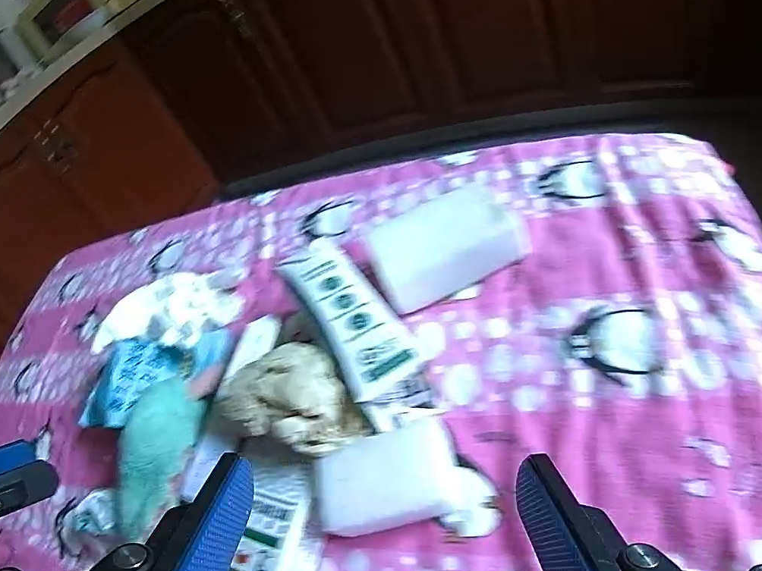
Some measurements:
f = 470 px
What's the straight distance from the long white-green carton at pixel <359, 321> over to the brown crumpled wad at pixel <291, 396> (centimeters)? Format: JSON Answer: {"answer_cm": 5.2}
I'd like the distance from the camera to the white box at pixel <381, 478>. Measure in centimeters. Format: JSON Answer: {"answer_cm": 19.6}
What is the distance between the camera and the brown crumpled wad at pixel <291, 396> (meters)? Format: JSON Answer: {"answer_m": 0.200}
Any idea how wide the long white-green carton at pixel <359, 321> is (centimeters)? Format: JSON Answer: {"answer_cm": 3.6}
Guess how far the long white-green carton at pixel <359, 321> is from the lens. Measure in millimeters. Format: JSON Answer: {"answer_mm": 227}
